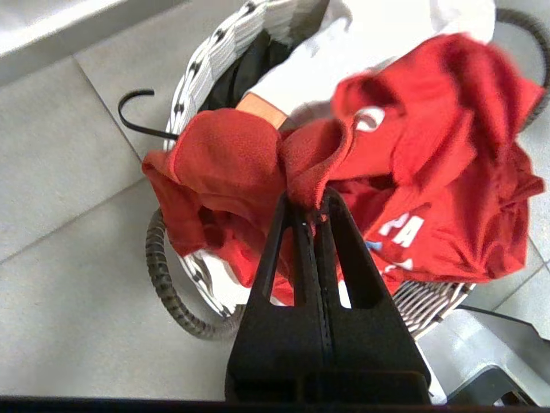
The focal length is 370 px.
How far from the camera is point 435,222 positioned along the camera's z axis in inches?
13.53

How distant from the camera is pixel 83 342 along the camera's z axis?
60.4 centimetres

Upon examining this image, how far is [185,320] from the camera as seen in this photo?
27.7cm

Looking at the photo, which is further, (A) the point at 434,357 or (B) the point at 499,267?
(A) the point at 434,357

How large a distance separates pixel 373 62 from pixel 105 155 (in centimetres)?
47.5

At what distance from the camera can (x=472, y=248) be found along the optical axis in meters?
0.358

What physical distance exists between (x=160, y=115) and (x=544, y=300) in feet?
2.858

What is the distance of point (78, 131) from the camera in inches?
24.87

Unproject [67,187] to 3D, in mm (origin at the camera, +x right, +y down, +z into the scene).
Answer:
(-342, -31, 621)

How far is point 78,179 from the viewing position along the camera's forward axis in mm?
627

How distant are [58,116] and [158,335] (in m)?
0.401

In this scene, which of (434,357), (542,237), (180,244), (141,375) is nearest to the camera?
(180,244)

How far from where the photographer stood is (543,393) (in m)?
0.516

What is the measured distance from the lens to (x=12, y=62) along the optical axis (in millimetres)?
546

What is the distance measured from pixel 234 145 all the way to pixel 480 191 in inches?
10.59

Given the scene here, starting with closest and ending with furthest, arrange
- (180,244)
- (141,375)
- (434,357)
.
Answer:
(180,244)
(434,357)
(141,375)

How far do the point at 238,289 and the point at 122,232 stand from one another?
37.6cm

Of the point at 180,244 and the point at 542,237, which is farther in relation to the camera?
the point at 542,237

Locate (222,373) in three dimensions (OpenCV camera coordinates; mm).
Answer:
(-92, 286, 647)

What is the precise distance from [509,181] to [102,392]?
642 mm

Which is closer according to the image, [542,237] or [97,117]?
[97,117]

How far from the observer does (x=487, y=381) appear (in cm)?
49.7

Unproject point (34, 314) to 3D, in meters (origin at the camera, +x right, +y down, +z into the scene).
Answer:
(-0.380, 0.170, 0.592)
